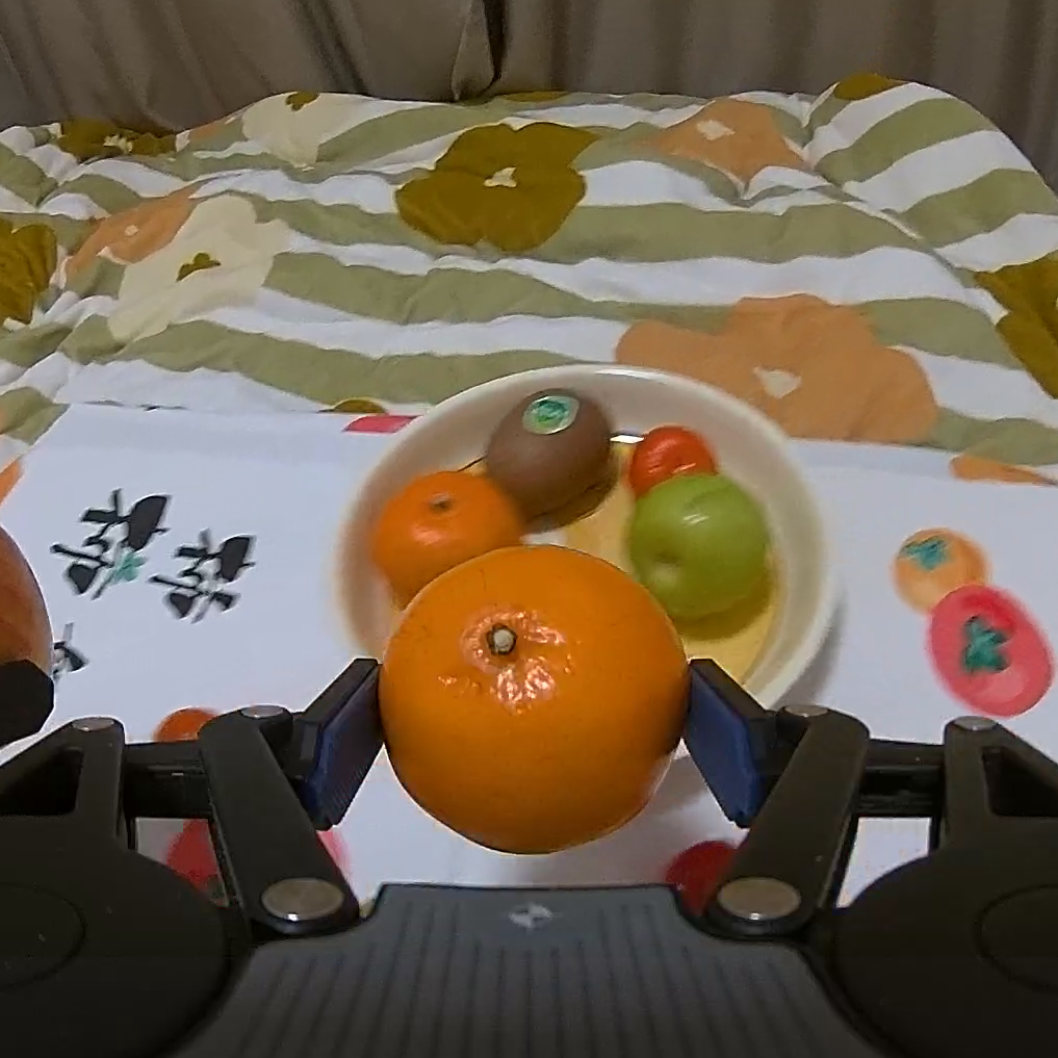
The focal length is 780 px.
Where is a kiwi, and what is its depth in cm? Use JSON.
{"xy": [547, 448], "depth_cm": 31.3}
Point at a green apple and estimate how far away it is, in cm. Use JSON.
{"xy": [698, 542], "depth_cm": 26.3}
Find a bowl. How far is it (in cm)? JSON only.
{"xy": [449, 439], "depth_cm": 34.7}
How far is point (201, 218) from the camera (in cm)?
94.1
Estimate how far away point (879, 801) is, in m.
0.09
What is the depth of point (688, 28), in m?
1.07
